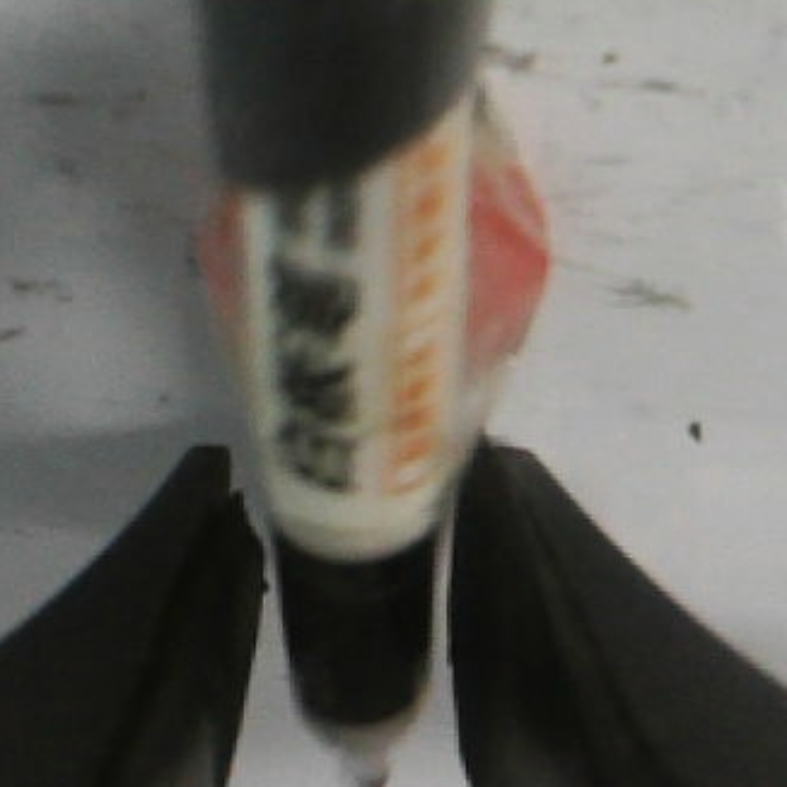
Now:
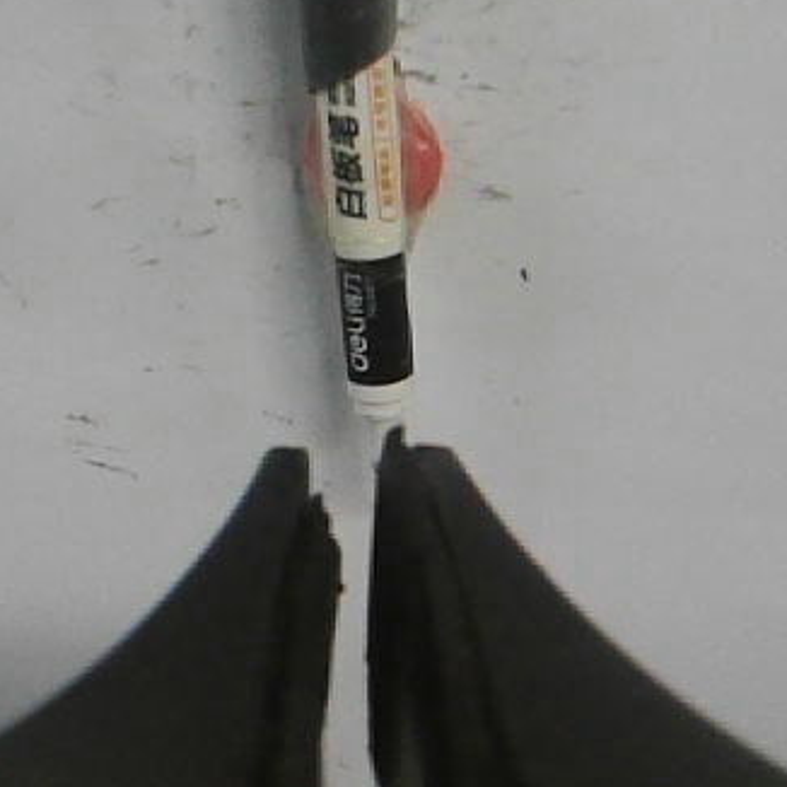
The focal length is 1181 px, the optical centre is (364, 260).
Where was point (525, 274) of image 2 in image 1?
[704, 433]
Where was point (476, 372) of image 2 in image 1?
hidden
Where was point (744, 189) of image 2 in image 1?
out of view
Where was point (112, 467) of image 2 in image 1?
out of view
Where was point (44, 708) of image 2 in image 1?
on the gripper
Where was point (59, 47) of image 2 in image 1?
out of view
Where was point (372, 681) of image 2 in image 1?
on the gripper
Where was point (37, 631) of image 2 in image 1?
out of view
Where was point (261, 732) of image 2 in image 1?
on the gripper
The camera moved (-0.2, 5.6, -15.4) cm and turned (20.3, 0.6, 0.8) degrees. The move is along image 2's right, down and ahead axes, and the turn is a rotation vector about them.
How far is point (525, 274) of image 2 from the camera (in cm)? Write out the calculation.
Match in image 1: (704, 433)
Lens distortion: small
Corrected for the turn = (704, 433) rotated by (-20.3, -0.6, -0.8) degrees = (738, 898)
Parallax in y = 898 - 274 = 624 px
Pixels from centre = 898 - 260 = 638 px
Depth = (focal length * move down - pixels from centre * move ahead) / parallax = (1181 * 5.6 - 638 * (-15.4)) / 624 = (6613.6 - (-9825.2)) / 624 = 16438.8 / 624 = 26.3 cm
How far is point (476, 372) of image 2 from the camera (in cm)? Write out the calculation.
Match in image 1: hidden, so can't triangulate
Estimated depth: about 27.5 cm
